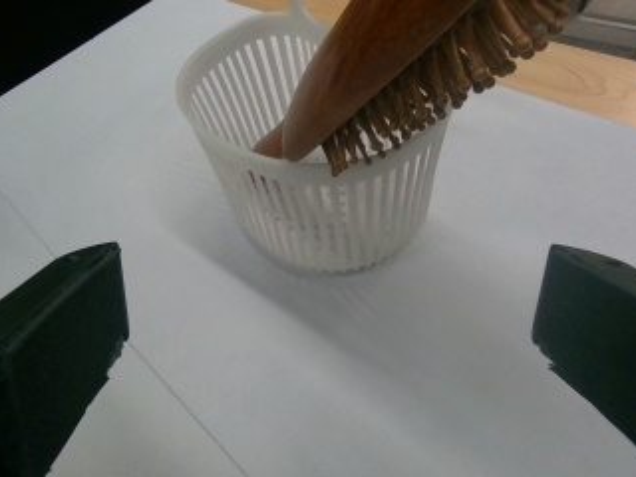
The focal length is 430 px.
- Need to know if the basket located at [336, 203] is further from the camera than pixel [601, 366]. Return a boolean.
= True
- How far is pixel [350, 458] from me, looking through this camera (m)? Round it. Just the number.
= 0.19
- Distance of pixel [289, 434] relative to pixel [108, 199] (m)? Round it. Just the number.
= 0.21
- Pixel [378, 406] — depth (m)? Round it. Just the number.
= 0.20
